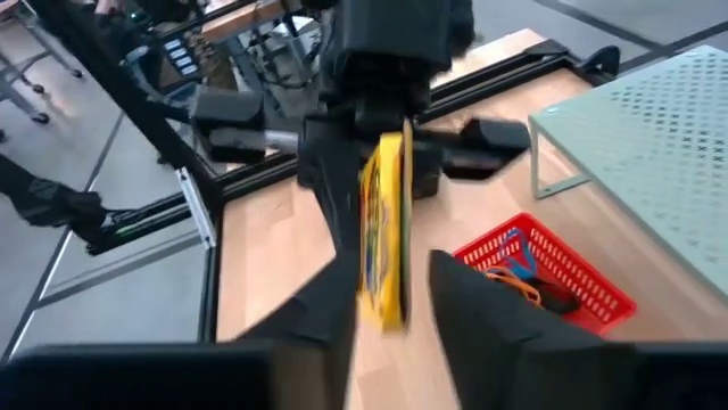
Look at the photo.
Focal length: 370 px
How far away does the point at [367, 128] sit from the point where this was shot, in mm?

197 mm.

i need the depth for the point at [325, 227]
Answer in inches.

24.0 in.

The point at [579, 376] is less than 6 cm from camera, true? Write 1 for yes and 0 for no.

1

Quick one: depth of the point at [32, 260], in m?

2.379 m.

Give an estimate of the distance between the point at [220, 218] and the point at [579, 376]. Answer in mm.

728 mm.

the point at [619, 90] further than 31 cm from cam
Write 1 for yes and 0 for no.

1

